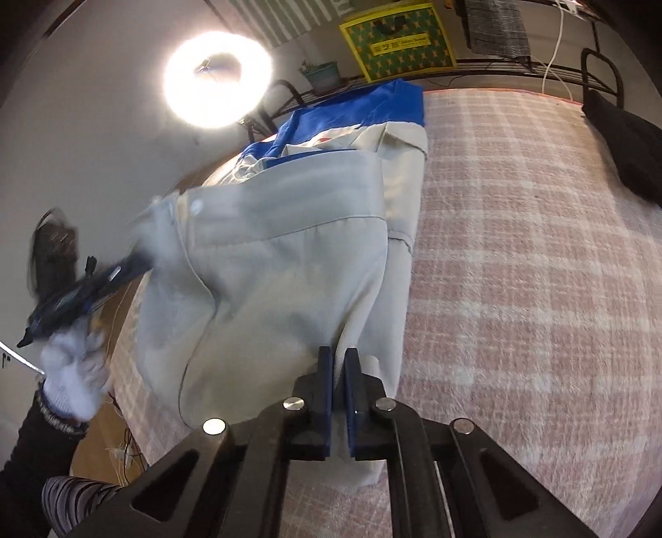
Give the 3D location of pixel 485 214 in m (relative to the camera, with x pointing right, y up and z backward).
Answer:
(0.120, 0.056, -0.174)

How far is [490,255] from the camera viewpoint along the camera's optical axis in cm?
15.8

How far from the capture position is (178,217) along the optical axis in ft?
0.526

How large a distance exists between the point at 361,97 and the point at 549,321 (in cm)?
43.9

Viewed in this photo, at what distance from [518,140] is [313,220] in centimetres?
23.9

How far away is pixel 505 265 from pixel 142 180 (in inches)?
101.04

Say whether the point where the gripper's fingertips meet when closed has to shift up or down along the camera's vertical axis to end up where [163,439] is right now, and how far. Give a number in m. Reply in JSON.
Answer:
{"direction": "down", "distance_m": 0.159}

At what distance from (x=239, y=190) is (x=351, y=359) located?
13.1 centimetres

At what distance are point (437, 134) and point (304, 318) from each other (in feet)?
0.880

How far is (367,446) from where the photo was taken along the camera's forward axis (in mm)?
63

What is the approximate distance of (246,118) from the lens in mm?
579

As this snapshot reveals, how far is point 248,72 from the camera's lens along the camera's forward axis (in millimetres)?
487

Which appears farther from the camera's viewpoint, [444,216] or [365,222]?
[444,216]

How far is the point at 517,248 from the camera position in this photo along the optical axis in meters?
0.147

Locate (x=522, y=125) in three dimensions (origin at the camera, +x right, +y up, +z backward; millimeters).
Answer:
(218, 186, -193)

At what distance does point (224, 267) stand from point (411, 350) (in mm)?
135

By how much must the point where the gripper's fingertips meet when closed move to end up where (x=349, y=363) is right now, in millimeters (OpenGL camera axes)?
(5, 3, 23)

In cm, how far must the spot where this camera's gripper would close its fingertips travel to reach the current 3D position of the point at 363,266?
4.9

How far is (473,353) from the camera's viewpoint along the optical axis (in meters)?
0.136

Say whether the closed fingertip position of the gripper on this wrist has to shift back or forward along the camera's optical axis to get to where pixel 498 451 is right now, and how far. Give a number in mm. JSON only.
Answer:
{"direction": "back", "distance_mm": 81}

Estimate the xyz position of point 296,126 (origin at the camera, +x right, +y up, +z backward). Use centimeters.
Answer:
(-7.3, 30.0, -41.5)

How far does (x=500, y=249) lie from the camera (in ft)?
0.508

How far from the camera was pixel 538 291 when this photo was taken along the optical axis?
0.127 meters

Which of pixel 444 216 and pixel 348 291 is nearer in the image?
pixel 348 291

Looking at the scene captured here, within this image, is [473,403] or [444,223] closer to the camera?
[473,403]
